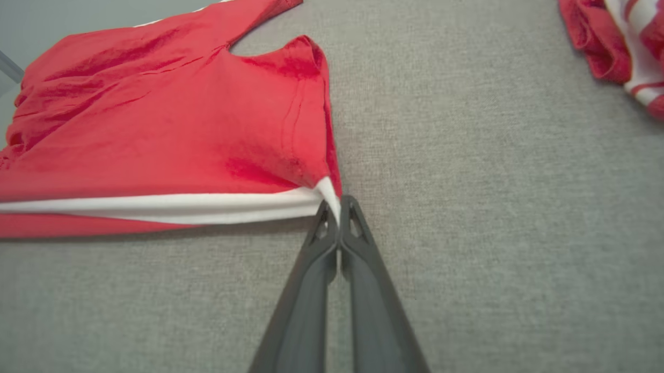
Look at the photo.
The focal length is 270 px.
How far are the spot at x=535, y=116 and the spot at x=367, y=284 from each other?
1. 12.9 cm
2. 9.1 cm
1

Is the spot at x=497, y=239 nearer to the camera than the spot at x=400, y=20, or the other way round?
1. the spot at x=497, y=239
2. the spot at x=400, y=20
1

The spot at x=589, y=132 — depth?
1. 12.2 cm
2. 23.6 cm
1

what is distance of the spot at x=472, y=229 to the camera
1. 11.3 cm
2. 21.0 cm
1

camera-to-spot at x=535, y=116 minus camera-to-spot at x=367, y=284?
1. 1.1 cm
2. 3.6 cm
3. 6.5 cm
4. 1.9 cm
3

